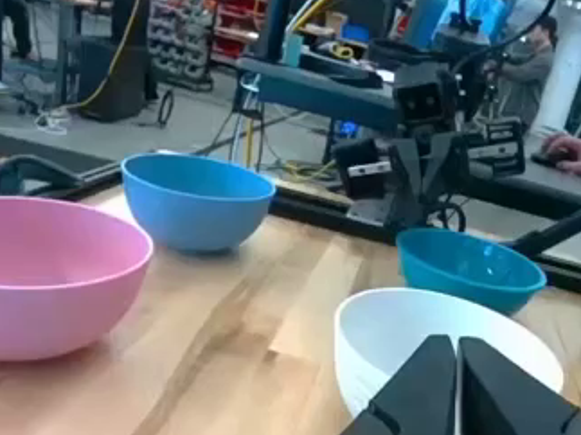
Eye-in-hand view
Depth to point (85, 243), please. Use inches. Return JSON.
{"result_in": 16.7}
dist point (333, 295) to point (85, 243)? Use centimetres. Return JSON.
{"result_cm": 17.7}
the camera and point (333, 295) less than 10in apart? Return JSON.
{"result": false}
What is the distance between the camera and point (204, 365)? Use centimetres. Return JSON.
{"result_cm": 35.8}
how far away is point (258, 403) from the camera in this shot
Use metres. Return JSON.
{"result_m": 0.332}
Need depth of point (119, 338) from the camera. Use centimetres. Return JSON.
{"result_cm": 37.2}
